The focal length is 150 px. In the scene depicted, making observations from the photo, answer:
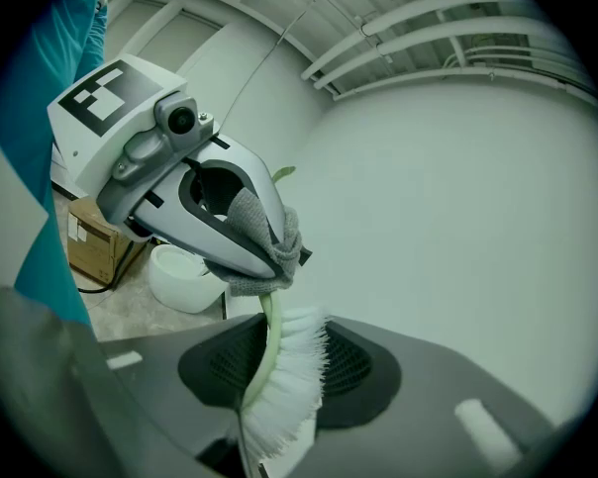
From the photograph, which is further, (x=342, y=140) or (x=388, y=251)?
(x=342, y=140)

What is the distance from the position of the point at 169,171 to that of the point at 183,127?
0.031m

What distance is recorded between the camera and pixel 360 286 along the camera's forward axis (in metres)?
0.524

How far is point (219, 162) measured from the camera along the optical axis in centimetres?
9.2

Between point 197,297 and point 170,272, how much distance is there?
26.9 centimetres

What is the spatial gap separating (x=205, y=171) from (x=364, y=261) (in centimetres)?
57.9

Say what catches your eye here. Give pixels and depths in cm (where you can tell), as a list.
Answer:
- cloth (268, 239): 9.4 cm
- toilet brush (282, 372)

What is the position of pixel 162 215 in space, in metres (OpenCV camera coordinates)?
(-0.083, -0.015, 0.071)

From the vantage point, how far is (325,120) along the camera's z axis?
1.369m

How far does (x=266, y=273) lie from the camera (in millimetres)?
98

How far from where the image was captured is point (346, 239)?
2.164 ft

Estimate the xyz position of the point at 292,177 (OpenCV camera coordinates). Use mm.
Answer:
(-57, -564, 1319)

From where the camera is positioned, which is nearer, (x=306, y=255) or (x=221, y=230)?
(x=221, y=230)

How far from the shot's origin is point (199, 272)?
998 mm

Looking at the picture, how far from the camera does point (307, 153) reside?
1.314 metres

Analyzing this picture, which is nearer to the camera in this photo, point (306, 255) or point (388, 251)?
point (388, 251)

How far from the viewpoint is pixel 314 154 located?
1.204 meters

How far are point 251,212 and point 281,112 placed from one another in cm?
180.3
